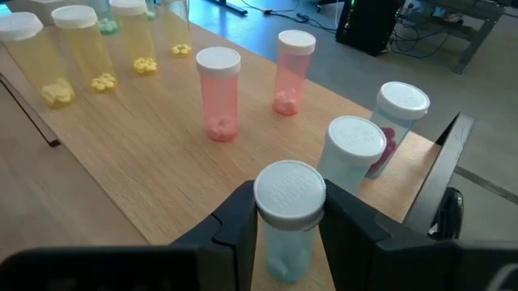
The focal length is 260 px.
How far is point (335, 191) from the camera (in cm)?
9.3
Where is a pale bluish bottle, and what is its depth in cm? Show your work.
Location: (354, 144)
Edges: (325, 136), (371, 164)
Apparent span = sqrt((371 - 325)**2 + (164 - 136)**2) = 54 px
Physical span ~ 2.2 cm
Depth = focal length * physical span / apparent span = 260 * 2.2 / 54 = 10.6 cm
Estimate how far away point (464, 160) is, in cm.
154.5
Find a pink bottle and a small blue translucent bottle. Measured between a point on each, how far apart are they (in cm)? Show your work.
Pink bottle: at (297, 41), depth ~ 17.6 cm
Small blue translucent bottle: at (288, 185), depth ~ 9.4 cm
Difference across the image ~ 8.5 cm
Depth difference = 17.6 - 9.4 = 8.2 cm
Straight-line distance = sqrt(difference across the image**2 + depth difference**2) = sqrt(8.5**2 + 8.2**2) = 11.8 cm
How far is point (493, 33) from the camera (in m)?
2.934
